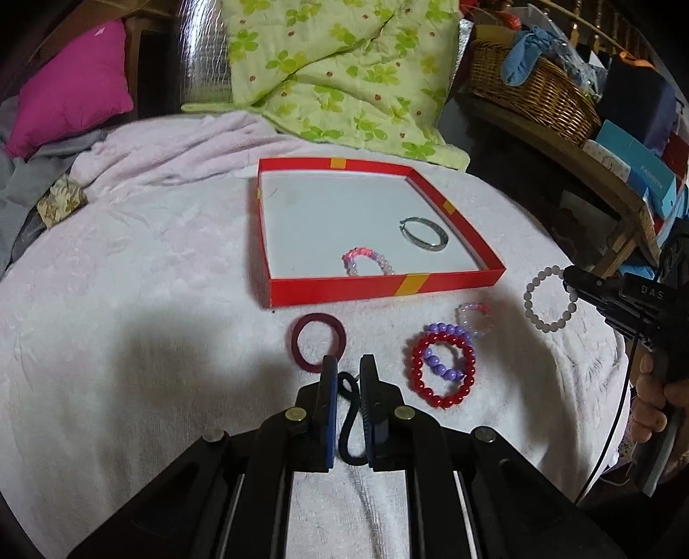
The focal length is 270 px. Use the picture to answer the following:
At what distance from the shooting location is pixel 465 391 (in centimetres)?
18.4

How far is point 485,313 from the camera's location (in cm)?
25.7

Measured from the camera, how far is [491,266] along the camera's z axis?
0.29 metres

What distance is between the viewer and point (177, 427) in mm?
134

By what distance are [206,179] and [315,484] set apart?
45.2cm

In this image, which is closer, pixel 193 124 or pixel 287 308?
pixel 287 308

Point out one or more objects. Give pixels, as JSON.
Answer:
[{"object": "purple bead bracelet", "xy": [445, 349]}, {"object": "dark blue hair tie", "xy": [350, 423]}]

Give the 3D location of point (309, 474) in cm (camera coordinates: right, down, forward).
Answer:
(-2.2, 11.2, 13.6)

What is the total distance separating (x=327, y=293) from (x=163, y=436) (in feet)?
0.55

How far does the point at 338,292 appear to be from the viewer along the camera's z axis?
0.715 feet

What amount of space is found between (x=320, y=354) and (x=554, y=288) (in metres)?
0.41

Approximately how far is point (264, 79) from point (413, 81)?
48.2 centimetres

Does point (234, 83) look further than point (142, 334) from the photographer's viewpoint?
Yes

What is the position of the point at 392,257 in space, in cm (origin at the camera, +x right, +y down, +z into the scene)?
(5.1, -4.1, 27.8)

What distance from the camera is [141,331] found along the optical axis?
6.69 inches

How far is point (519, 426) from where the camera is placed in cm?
17.5

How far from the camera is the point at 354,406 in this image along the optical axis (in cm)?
17.2

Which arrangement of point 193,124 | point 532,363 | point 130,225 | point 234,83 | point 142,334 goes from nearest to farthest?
point 142,334, point 532,363, point 130,225, point 193,124, point 234,83
